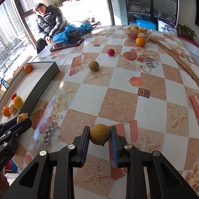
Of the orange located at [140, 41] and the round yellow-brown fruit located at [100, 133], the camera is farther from the orange.
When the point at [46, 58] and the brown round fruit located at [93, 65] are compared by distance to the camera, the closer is the brown round fruit located at [93, 65].
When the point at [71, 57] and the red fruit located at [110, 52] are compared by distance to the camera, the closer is the red fruit located at [110, 52].
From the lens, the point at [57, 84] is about 228 millimeters away.
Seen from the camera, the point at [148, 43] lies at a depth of 281 millimeters.
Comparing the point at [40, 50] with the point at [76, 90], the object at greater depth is the point at [40, 50].
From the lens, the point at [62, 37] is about 376 millimeters away.
